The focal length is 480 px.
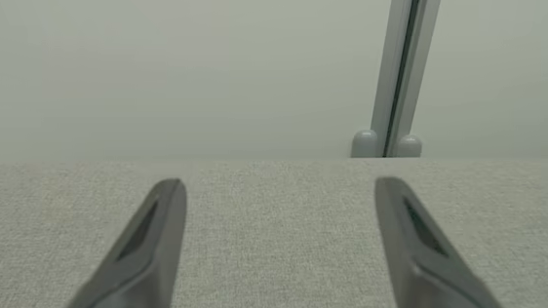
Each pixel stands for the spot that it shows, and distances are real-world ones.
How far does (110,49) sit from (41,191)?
0.351m

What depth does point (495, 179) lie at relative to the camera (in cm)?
40.5

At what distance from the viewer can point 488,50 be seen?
2.269 ft

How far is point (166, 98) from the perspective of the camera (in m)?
0.715

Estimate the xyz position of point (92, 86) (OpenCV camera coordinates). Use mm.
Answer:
(-261, -98, 699)

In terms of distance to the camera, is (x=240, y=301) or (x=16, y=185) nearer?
(x=240, y=301)

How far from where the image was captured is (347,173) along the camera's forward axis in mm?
403

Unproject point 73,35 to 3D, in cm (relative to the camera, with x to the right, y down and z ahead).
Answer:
(-27.3, -16.2, 66.1)

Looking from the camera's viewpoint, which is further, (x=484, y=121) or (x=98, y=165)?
(x=484, y=121)

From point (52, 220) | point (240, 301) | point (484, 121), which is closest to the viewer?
point (240, 301)

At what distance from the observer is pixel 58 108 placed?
2.339 feet

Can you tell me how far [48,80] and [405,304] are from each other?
0.710 m

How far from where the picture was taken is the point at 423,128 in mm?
756

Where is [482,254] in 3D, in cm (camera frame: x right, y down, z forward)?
(13.4, 6.5, 30.3)

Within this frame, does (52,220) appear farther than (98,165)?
No

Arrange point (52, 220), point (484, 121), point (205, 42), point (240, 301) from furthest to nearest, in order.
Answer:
point (484, 121)
point (205, 42)
point (52, 220)
point (240, 301)

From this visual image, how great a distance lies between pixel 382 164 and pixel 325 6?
318 mm

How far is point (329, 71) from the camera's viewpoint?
0.711 m

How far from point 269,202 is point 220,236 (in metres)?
0.055

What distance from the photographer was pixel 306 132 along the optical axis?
75.8 cm

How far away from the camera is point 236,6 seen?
2.149 ft

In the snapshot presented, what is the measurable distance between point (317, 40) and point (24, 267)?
506mm

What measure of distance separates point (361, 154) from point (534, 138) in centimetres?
28.9
